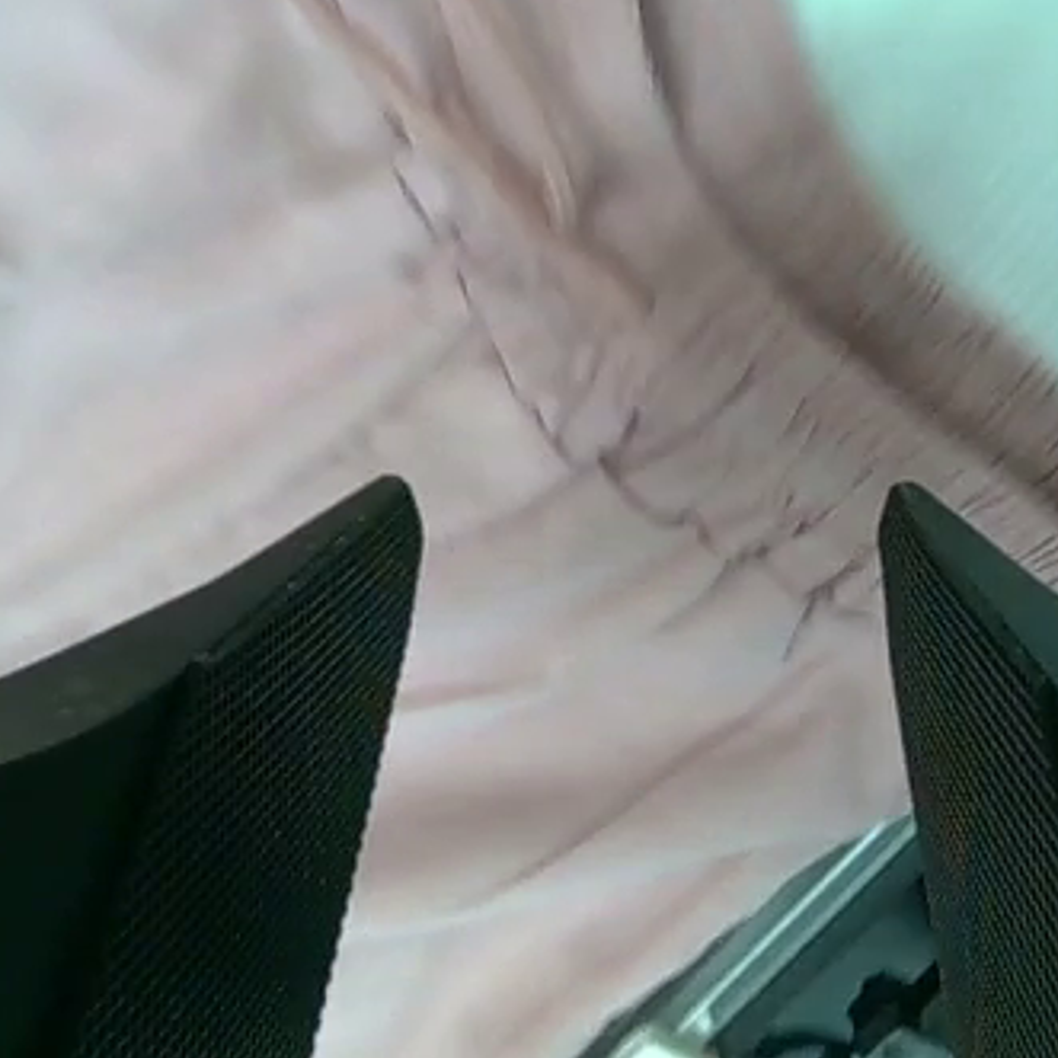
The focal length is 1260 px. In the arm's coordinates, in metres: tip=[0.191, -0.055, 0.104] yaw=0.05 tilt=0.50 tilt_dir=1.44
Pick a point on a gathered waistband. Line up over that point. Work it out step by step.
Gathered waistband: at (954, 359)
Where the gripper would land: (614, 254)
Error right in the image: about 0.070 m
Error up in the image: about -0.025 m
Image right, in the arm's axes = (cos(yaw), sin(yaw)) = (cos(0.05), sin(0.05)) = (0.999, 0.050)
Image up, in the arm's axes = (-sin(yaw), cos(yaw)) = (-0.050, 0.999)
Move = error right * image right + error up * image up = 0.070 * (0.999, 0.050) + (-0.025) * (-0.050, 0.999) = (0.071, -0.021) m
Target = tip + move = (0.191, -0.055) + (0.071, -0.021) = (0.262, -0.076) m
Distance to move = sqrt(0.071^2 + (-0.021)^2) = 0.074 m
Already lined up (within 0.02 m)? 0.074 >= 0.02, so no
